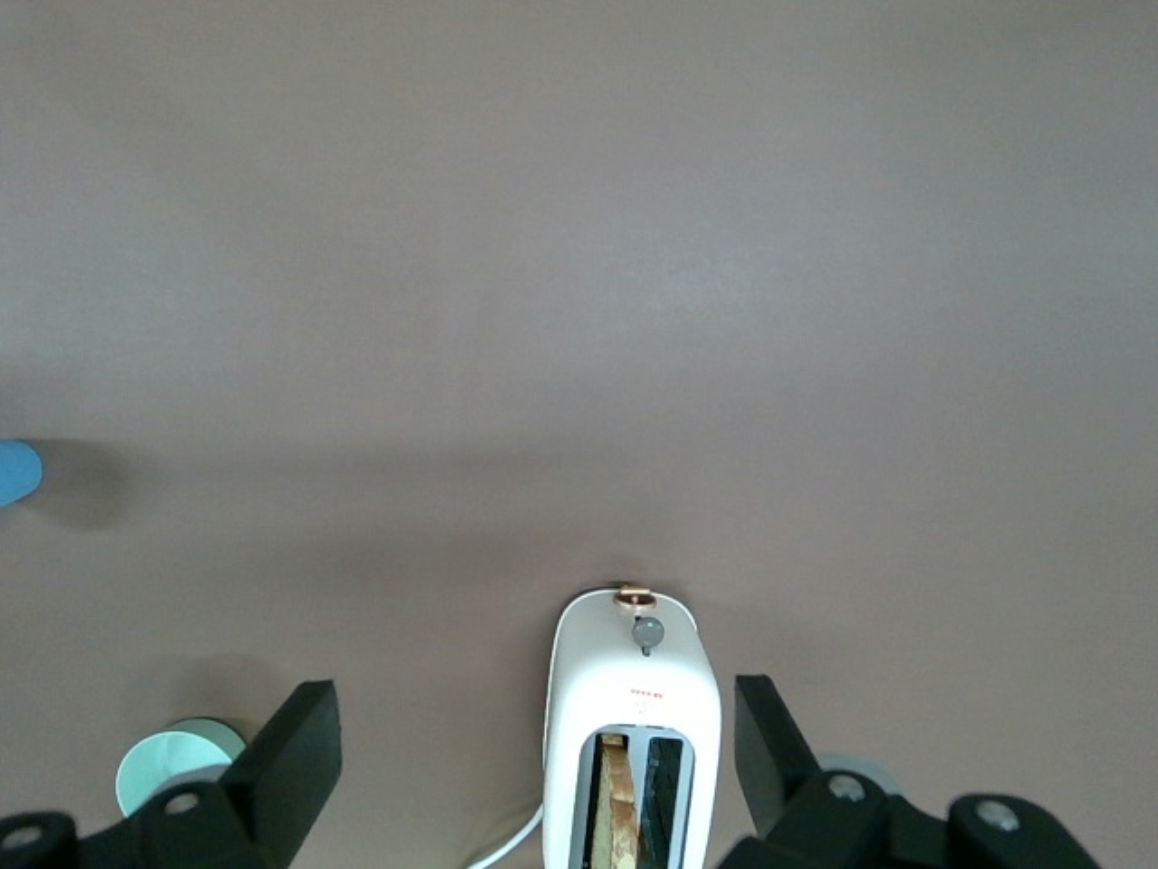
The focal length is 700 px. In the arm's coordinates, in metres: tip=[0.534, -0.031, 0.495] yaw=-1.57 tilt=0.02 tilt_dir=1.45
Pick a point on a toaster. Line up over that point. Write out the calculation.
Toaster: pixel (634, 726)
Where the gripper would land: (578, 440)
Error right in the picture: about 0.043 m
Error up in the picture: about -0.204 m
Picture right, in the arm's axes = (cos(yaw), sin(yaw)) = (cos(-1.57), sin(-1.57)) = (0.001, -1.000)
Picture up, in the arm's axes = (-sin(yaw), cos(yaw)) = (1.000, 0.001)
Move = error right * picture right + error up * picture up = 0.043 * (0.001, -1.000) + (-0.204) * (1.000, 0.001) = (-0.204, -0.043) m
Goal = tip + move = (0.534, -0.031) + (-0.204, -0.043) = (0.330, -0.074) m
Length of the move = sqrt((-0.204)^2 + (-0.043)^2) = 0.208 m
Lined up before moving (within 0.02 m)? 0.208 >= 0.02, so no
